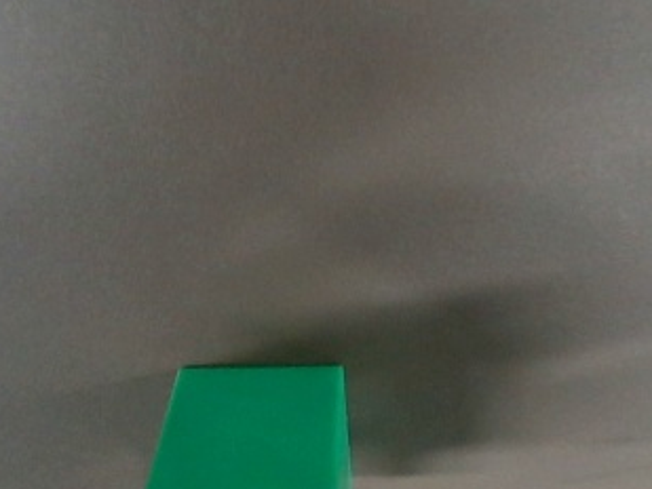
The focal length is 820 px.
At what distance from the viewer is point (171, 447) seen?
15.8 cm

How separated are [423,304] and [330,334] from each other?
2.1 cm

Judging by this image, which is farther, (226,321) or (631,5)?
(226,321)

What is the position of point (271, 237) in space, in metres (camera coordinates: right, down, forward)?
(-0.011, -0.001, 0.159)

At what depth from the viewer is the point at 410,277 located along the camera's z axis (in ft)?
0.536

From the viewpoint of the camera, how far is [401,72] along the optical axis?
14.0 cm

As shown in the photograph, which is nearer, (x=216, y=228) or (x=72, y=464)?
(x=216, y=228)

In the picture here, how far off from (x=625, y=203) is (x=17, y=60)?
0.370 ft

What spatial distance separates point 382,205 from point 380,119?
1.8 cm

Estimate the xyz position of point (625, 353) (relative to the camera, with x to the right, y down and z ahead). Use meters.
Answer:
(0.062, 0.023, 0.171)

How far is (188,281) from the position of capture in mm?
166

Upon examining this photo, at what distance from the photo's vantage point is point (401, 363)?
17.6 centimetres

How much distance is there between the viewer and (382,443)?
7.46 inches

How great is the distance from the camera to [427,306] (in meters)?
0.168

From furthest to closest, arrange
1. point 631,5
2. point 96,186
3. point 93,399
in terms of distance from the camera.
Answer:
1. point 93,399
2. point 96,186
3. point 631,5

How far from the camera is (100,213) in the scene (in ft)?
0.519

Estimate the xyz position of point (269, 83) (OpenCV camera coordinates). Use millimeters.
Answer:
(-10, -28, 142)

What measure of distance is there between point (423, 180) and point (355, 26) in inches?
1.25

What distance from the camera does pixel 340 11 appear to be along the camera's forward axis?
0.135 metres

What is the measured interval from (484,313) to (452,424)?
0.105 feet

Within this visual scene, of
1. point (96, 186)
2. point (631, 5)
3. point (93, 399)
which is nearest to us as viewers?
point (631, 5)

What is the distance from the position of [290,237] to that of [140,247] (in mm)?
30

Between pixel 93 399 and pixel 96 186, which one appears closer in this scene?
pixel 96 186
